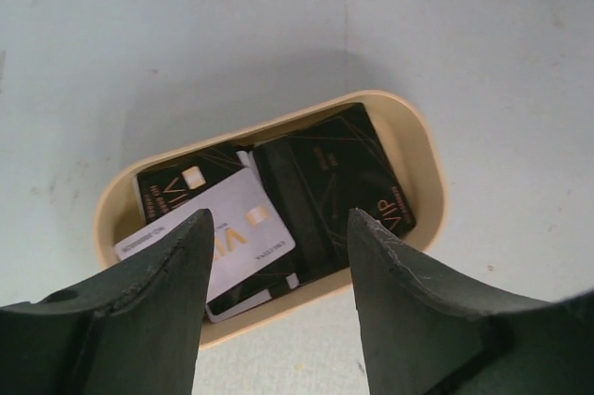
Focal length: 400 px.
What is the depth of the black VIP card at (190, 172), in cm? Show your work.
Actual size ≈ 5.8 cm
Edges: (141, 200), (234, 148)
Size in pixels = sqrt((234 - 141)^2 + (200 - 148)^2) = 107 px
Depth = focal length * actual size / size in pixels = 400 * 5.8 / 107 = 21.7 cm
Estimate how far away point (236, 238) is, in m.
0.226
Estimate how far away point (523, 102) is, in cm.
29.0
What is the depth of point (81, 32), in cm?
23.5
